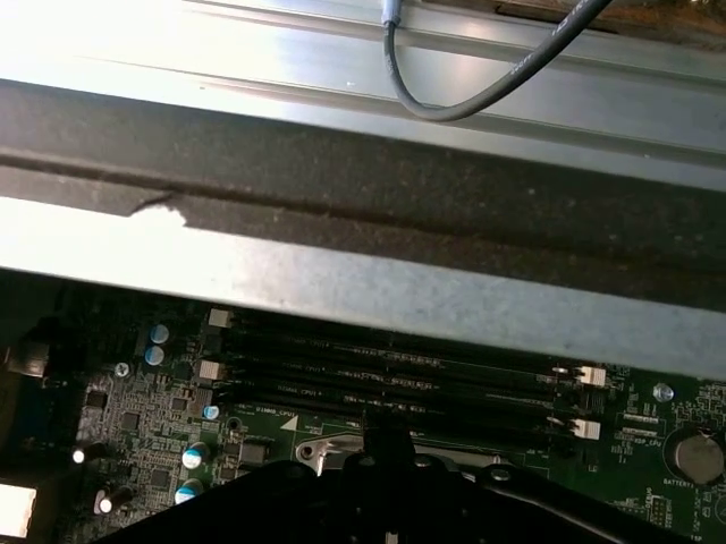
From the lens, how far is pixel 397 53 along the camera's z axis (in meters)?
0.228

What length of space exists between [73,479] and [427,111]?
22.5 cm

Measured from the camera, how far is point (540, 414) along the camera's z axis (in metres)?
0.189

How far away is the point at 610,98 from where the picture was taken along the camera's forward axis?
226mm

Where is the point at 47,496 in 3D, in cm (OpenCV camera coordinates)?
(-11.8, 8.2, 16.8)

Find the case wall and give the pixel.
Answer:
(340,283)

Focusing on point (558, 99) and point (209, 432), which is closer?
point (209, 432)

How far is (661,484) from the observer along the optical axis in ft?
0.624

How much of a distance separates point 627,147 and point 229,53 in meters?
0.207

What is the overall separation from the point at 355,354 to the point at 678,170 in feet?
0.608

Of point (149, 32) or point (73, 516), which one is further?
point (149, 32)

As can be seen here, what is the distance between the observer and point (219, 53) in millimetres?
227

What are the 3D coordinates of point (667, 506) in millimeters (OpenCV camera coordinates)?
(131, 96, 189)

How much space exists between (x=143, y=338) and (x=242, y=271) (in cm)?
17.3

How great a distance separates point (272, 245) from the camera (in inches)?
1.75

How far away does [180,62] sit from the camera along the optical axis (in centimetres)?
22.6

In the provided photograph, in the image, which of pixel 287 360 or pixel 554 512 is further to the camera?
pixel 287 360

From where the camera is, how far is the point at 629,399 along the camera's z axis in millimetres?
194
